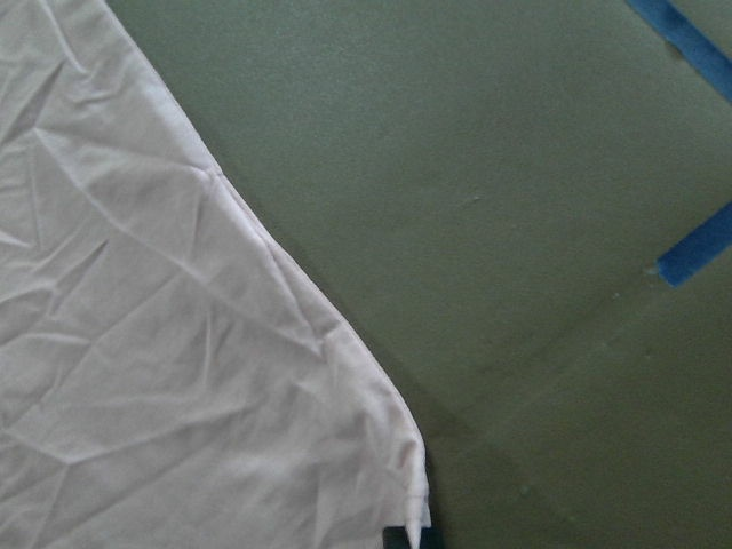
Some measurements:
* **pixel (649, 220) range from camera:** 16.8 cm.
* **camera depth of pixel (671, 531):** 15.3 cm.
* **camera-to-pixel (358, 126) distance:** 18.6 cm.
